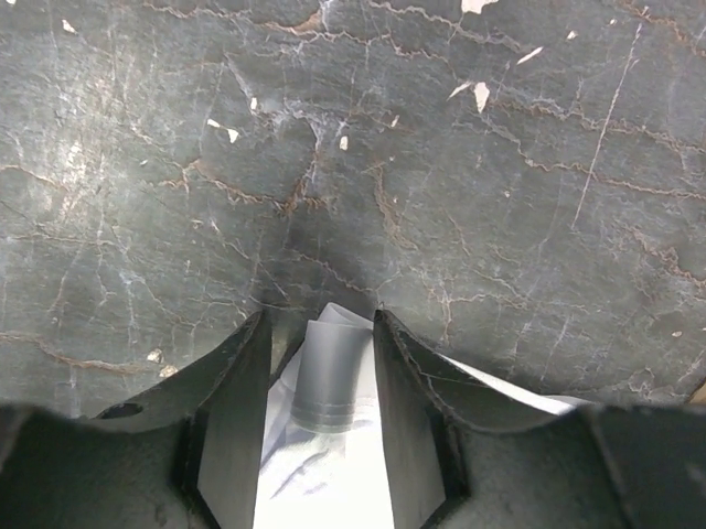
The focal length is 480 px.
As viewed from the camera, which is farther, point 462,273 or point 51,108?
point 462,273

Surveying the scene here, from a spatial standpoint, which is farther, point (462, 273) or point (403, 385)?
point (462, 273)

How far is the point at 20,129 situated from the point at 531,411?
0.448 ft

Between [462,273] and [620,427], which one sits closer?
[620,427]

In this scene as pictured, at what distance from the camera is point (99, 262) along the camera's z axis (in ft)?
0.45

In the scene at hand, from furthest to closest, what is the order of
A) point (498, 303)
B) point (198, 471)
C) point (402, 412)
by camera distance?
point (498, 303) → point (402, 412) → point (198, 471)

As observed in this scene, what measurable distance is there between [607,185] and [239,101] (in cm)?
11.8

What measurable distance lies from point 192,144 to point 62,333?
0.234 ft

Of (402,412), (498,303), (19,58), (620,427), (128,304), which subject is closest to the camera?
(620,427)

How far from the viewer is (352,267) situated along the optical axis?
0.15 m

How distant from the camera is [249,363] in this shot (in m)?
0.10

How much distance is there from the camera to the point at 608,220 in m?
0.16

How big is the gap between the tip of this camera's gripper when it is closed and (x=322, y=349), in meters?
0.01

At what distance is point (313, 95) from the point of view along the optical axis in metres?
0.13

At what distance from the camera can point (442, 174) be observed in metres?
0.15

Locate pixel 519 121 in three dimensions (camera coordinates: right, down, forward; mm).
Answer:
(49, -43, 145)

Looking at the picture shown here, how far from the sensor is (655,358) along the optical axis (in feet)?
0.62

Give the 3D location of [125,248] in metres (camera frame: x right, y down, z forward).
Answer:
(-0.067, -0.005, 0.136)

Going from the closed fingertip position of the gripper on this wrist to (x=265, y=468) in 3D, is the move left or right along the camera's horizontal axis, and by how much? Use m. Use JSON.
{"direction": "left", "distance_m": 0.020}

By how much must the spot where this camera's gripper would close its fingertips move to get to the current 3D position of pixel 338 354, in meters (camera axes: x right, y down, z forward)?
(0.005, 0.011, 0.003)

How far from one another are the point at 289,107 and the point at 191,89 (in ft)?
0.09

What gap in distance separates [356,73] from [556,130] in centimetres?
6.4

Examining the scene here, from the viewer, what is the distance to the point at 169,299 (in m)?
0.14

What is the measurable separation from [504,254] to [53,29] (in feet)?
0.47

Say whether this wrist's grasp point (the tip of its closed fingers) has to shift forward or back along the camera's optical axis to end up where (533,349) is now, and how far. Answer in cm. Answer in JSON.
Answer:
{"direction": "forward", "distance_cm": 2.6}

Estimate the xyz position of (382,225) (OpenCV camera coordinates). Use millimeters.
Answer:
(9, -12, 148)

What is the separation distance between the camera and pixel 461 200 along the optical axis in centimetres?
15.0
